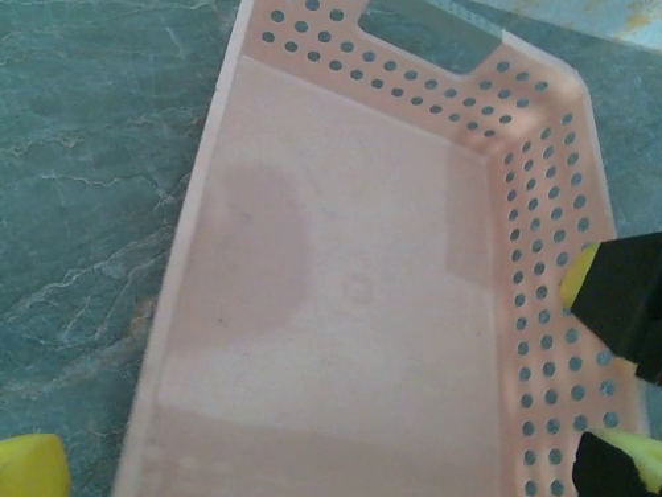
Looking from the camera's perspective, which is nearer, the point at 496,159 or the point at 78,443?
the point at 78,443

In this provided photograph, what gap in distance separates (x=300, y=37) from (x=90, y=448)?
0.237m

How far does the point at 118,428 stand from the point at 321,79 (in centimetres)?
22.8

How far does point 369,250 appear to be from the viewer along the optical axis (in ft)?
0.978

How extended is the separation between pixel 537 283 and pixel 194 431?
0.202 metres

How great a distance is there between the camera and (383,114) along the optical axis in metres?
0.345

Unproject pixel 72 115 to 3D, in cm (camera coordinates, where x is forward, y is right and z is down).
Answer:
(25.7, -13.0, -6.7)

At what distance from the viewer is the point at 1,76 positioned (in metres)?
0.249

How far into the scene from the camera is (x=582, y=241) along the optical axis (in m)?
0.282

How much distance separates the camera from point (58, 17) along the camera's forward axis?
27.6cm

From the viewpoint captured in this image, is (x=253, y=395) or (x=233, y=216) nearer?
(x=253, y=395)

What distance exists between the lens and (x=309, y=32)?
295mm

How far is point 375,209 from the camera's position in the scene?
12.29 inches

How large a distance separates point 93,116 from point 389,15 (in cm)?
24.3

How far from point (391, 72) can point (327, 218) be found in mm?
101

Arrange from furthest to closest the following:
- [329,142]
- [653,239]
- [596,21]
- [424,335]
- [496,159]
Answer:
1. [596,21]
2. [496,159]
3. [329,142]
4. [424,335]
5. [653,239]

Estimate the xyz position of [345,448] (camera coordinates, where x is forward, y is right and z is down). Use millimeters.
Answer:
(248, 7, 97)

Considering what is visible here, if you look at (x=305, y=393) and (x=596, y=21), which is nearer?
(x=305, y=393)

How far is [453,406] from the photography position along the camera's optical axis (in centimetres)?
28.5

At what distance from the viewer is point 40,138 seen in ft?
0.803

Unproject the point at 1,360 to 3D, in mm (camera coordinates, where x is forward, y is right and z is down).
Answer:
(202, -133, 45)

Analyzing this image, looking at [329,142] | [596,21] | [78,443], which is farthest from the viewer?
[596,21]

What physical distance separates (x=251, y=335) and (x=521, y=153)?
21.3 cm
